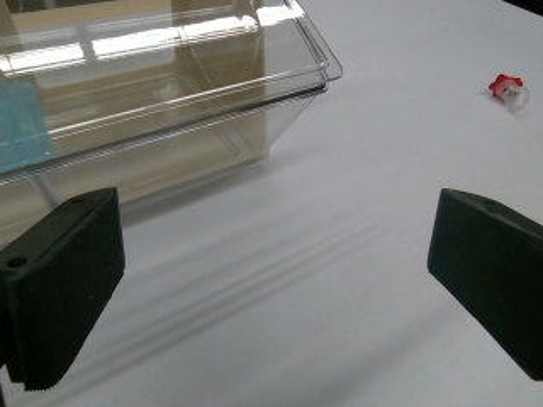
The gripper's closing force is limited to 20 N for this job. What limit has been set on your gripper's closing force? The closing force is limited to 20 N.
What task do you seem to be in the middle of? Unclear; the gripper is open and empty
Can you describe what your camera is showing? Two black gripper fingers are over a plain whitish surface, with a clear plastic container at the upper left and a small red and clear object at the upper right.
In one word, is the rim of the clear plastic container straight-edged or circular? Straight-edged
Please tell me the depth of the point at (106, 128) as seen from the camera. Somewhere near 13.1 cm.
